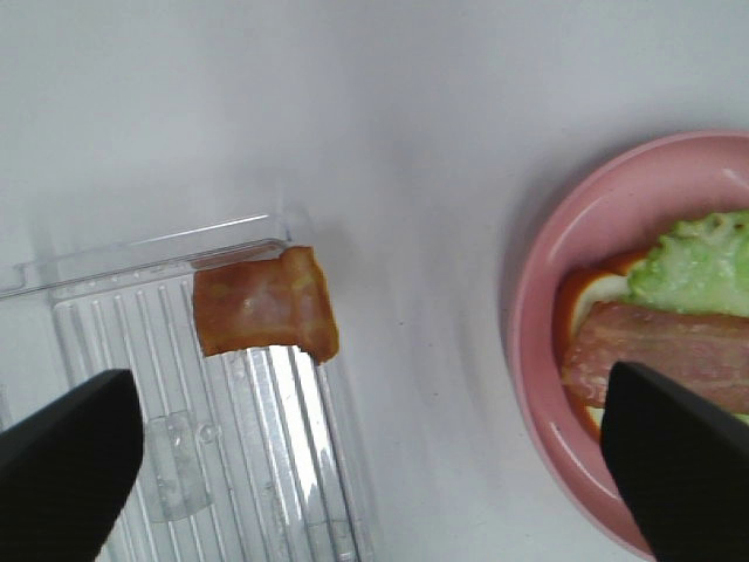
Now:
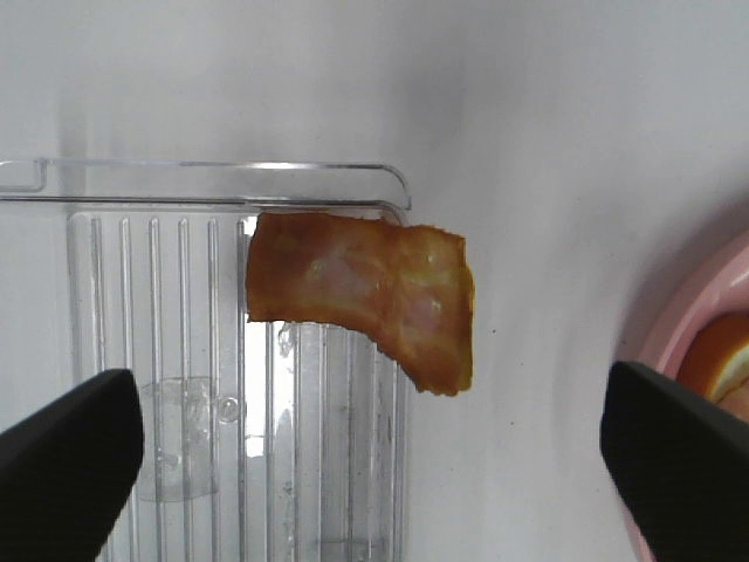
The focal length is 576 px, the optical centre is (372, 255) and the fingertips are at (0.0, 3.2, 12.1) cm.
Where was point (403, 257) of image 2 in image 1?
[289, 274]
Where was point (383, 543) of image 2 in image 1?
[356, 517]
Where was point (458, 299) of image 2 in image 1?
[317, 288]
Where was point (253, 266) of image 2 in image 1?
[198, 313]
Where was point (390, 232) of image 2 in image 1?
[280, 260]
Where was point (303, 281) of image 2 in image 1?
[240, 316]
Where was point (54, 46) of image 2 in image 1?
[16, 182]
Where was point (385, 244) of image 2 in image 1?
[283, 270]
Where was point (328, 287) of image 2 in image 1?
[261, 317]
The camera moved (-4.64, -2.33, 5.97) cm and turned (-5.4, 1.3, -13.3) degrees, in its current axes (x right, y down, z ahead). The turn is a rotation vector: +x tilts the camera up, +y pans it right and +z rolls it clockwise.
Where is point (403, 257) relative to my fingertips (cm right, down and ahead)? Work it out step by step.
Same point in image 1: (289, 274)
Lens distortion: small
Without the rotation = (289, 274) rotated by (5.4, -1.3, 13.3) degrees = (280, 199)
Parallax in x = 280 - 403 = -123 px
Pixels from centre = 280 - 372 = -92 px
Depth = (focal length * move right - pixels from centre * move ahead) / parallax = (576 * (-4.64) - (-92) * 5.97) / (-123) = (-2672.64 - (-549.24)) / (-123) = -2123.4 / (-123) = 17.3 cm
Right of the camera = (x - centre x) * depth / focal length = (403 - 372) * 17.3 / 576 = 0.9 cm
Down from the camera = (y - centre y) * depth / focal length = (257 - 255) * 17.3 / 576 = 0.1 cm
From the fingertips = (right, down, depth) - fingertips = (0.9, 0.1, 17.3) - (0.0, 3.2, 12.1) = (0.9, -3.1, 5.2) cm
Between the fingers? no
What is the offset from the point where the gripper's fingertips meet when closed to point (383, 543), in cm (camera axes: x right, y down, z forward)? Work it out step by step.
Same point in image 1: (356, 517)
Lens distortion: small
Without the rotation = (356, 517) rotated by (5.4, -1.3, 13.3) degrees = (292, 443)
Parallax in y = 443 - 543 = -100 px
Pixels from centre = 443 - 255 = 188 px
Depth = (focal length * move down - pixels from centre * move ahead) / parallax = (576 * (-2.33) - 188 * 5.97) / (-100) = (-1342.08 - 1122.36) / (-100) = -2464.44 / (-100) = 24.6 cm
Right of the camera = (x - centre x) * depth / focal length = (383 - 372) * 24.6 / 576 = 0.5 cm
Down from the camera = (y - centre y) * depth / focal length = (543 - 255) * 24.6 / 576 = 12.3 cm
From the fingertips = (right, down, depth) - fingertips = (0.5, 12.3, 24.6) - (0.0, 3.2, 12.1) = (0.5, 9.1, 12.5) cm
Between the fingers? no
